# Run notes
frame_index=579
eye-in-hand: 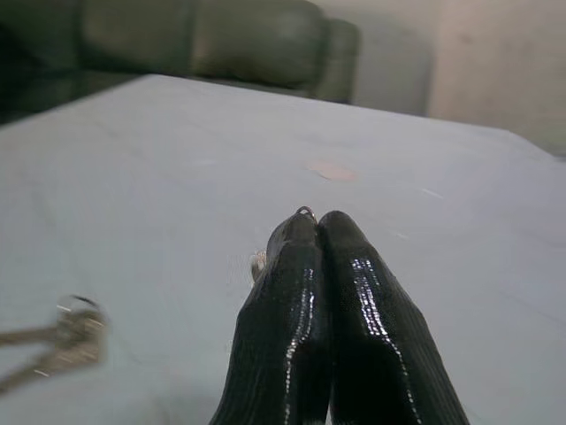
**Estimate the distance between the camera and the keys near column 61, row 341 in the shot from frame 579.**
~6.8 inches.

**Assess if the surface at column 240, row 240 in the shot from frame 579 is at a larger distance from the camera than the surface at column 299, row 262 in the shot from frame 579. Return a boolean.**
True

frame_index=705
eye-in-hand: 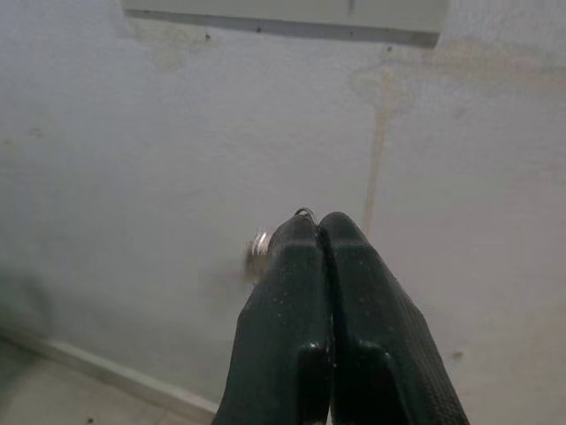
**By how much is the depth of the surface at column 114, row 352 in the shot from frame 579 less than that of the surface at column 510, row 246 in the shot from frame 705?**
7.4 inches.

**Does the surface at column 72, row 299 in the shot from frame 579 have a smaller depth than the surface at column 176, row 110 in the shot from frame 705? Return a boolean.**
True

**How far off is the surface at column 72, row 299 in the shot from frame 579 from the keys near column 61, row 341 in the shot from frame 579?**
~1.1 inches.

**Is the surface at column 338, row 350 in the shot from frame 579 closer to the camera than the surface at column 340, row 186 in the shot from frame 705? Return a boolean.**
True

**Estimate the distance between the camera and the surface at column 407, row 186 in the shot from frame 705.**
~14.4 inches.

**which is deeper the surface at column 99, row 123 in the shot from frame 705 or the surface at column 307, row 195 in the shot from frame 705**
The surface at column 99, row 123 in the shot from frame 705.

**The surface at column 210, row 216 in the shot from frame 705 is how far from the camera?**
~19.5 inches.

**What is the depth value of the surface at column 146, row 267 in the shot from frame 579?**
~9.0 inches.

